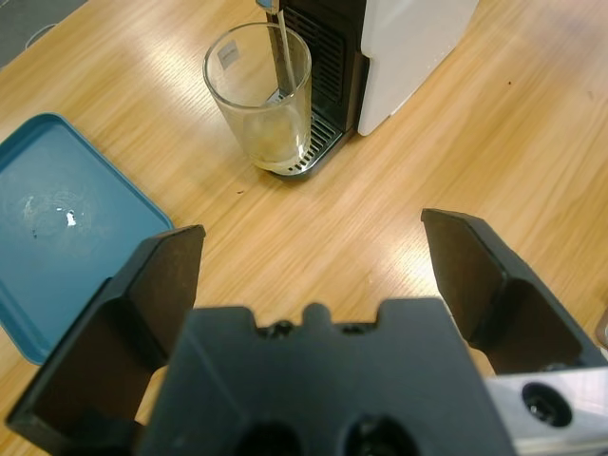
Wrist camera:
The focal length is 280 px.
How much distance separates the camera from the point at (16,214)?
A. 50 cm
B. 28 cm
B
Kindly provide the distance between the point at (16,214) and the point at (459,288).
A. 322 cm
B. 40 cm
C. 80 cm
D. 161 cm
B
So how far away from us is the point at (173,132) in this picture?
A. 30 cm
B. 52 cm
A
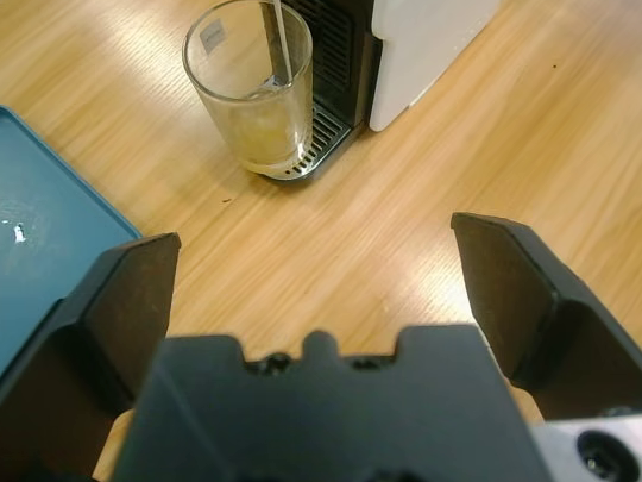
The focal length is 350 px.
How much distance separates the camera from the point at (125,99)?
A. 46 cm
B. 22 cm
C. 32 cm
C
Kindly provide the distance between the point at (249,55) and the point at (337,61).
A. 3 cm
B. 7 cm
B
So how far away from us is the point at (313,299) in this picture?
A. 26 cm
B. 39 cm
C. 18 cm
D. 58 cm
A
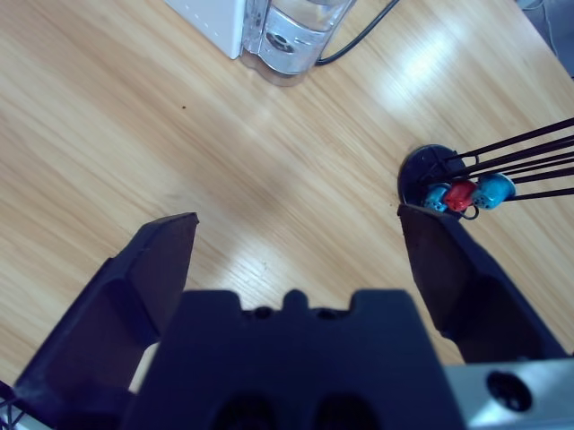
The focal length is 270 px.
How much distance separates the camera from the point at (85,236)?
A. 15 cm
B. 25 cm
B
Kindly provide the distance between the point at (549,223) and the point at (227,272).
A. 24 cm
B. 49 cm
B
So how far away from us is the point at (557,209) in this picture?
A. 9 cm
B. 25 cm
C. 42 cm
D. 15 cm
C
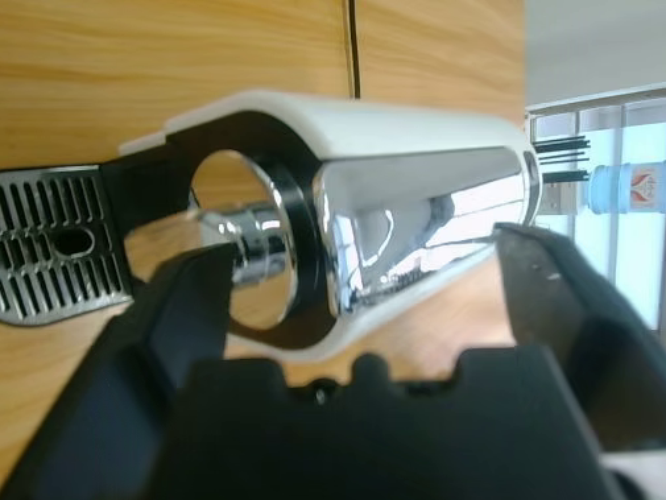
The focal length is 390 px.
How much distance separates the camera from the point at (309,151)?
A. 14 cm
B. 7 cm
A
Kindly provide the distance between the point at (58,356) and the point at (660,172).
A. 149 cm
B. 250 cm
B
So how far away from us is the point at (456,48) in this picture?
A. 99 cm
B. 39 cm
C. 62 cm
D. 158 cm
C
